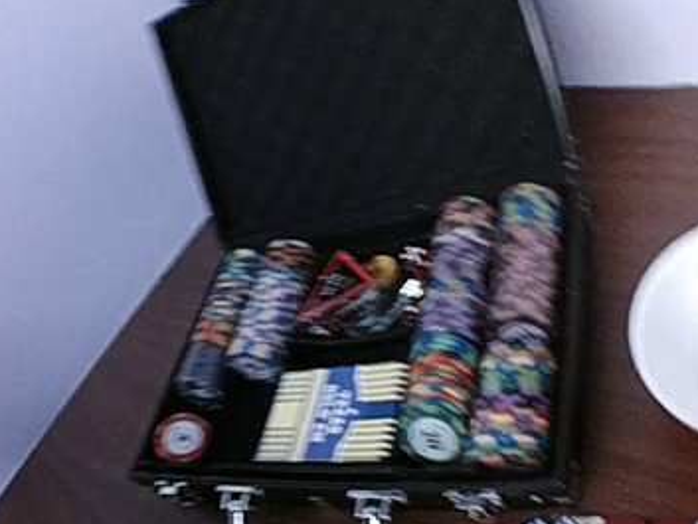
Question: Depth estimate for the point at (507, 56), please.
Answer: 41.2 cm.

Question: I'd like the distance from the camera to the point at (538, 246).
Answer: 36.6 cm.

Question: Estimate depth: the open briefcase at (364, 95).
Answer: 46.7 cm.

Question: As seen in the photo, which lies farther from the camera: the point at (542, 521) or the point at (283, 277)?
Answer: The point at (283, 277).

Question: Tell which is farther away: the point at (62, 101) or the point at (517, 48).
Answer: The point at (62, 101).

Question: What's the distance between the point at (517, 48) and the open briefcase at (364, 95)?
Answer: 11.5 cm.

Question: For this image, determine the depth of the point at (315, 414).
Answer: 39.3 cm.

